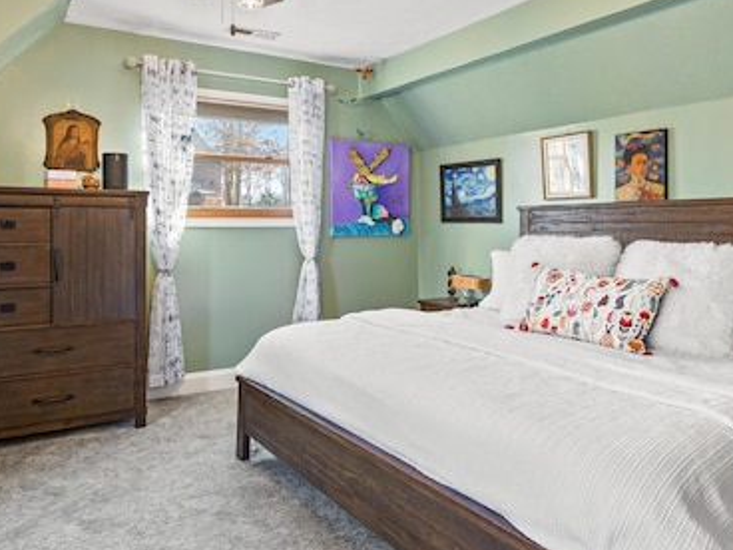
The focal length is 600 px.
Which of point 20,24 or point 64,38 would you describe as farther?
point 64,38

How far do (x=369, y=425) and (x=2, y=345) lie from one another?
216 cm

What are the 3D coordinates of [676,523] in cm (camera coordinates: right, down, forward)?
(65, 52, 139)

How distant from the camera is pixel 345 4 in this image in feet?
11.5

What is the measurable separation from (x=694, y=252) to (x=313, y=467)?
76.0 inches

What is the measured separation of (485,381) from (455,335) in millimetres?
749

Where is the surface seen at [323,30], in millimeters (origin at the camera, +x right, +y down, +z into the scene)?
(-295, -1639, 3953)

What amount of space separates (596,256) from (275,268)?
236 centimetres

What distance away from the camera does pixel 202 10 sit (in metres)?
3.55

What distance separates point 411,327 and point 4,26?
2601 mm

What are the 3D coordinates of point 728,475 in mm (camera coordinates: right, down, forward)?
(843, 466, 1547)

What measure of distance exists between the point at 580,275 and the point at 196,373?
8.98 ft

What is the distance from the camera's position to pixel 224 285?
175 inches

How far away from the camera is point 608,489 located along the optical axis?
1473 mm

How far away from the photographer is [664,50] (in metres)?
3.32

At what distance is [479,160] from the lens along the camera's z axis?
4.75m

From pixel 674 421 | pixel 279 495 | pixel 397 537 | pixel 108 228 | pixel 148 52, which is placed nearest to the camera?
pixel 674 421

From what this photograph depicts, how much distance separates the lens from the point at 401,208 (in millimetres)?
5267

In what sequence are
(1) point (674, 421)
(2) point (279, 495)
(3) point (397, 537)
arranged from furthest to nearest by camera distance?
(2) point (279, 495), (3) point (397, 537), (1) point (674, 421)

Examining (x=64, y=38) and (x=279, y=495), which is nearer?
(x=279, y=495)

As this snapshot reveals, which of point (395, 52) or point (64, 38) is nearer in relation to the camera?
point (64, 38)

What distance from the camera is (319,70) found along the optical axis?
4780mm

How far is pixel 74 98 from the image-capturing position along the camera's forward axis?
375 cm
